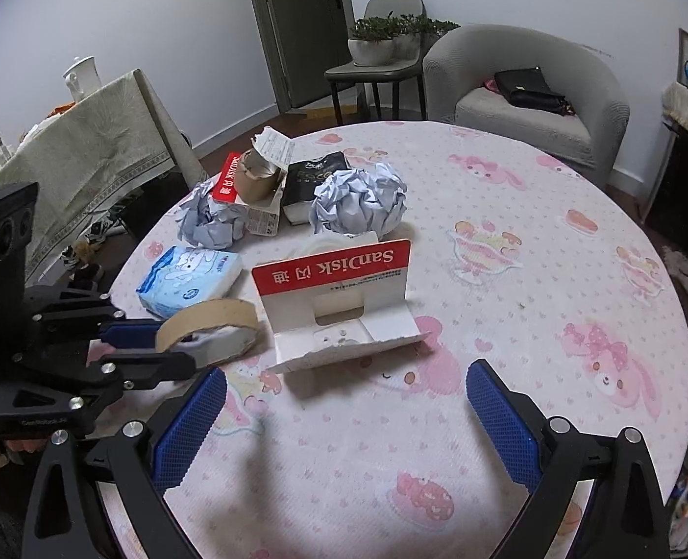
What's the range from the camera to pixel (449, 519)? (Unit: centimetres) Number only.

8.8

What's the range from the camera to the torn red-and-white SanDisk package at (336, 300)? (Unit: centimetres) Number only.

15.3

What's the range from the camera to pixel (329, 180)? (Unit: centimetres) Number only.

16.9

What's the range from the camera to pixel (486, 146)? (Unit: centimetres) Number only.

27.9

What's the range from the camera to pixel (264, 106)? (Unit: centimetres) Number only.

206.2

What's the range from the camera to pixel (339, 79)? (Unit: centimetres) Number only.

117.2

